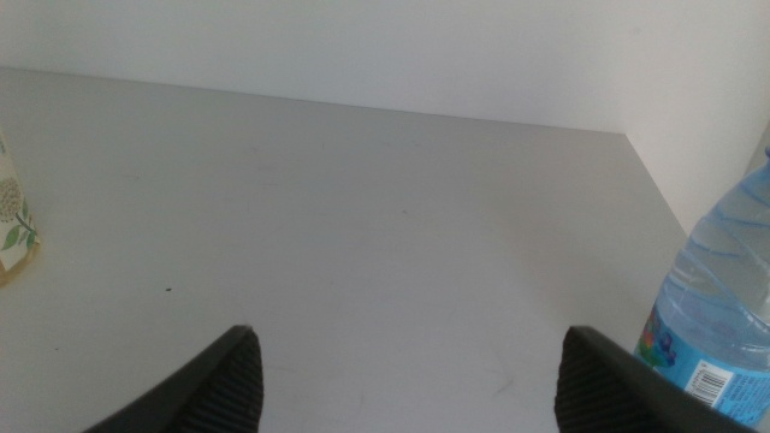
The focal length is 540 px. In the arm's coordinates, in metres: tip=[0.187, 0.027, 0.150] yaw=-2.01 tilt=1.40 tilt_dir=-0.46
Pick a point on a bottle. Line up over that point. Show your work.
Bottle: at (704, 342)
Spot straight below the gripper: below the picture
Offset right in the picture ~ 0.144 m
Offset up in the picture ~ 0.098 m
Picture right, in the arm's axes = (cos(yaw), sin(yaw)) = (cos(-2.01), sin(-2.01)) = (-0.425, -0.905)
Picture up, in the arm's axes = (-sin(yaw), cos(yaw)) = (0.905, -0.425)
Move = offset right * picture right + offset up * picture up = 0.144 * (-0.425, -0.905) + 0.098 * (0.905, -0.425) = (0.027, -0.172) m
Goal = tip + move = (0.187, 0.027) + (0.027, -0.172) = (0.214, -0.145) m
Length of the move = sqrt(0.027**2 + (-0.172)**2) = 0.174 m
Already lined up (within 0.02 m)? 0.174 >= 0.02, so no
